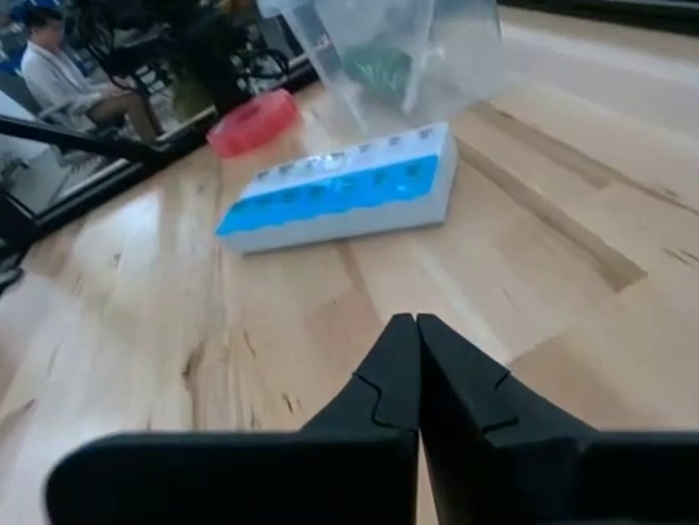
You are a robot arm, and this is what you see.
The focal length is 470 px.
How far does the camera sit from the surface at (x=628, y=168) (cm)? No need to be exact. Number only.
28
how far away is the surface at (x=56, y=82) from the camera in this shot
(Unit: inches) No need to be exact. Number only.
147
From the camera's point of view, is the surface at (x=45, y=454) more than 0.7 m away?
No
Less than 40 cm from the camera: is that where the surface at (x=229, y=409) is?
Yes
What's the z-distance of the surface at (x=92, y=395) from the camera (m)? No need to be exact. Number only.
0.36
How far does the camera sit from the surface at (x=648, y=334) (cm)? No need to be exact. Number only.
20
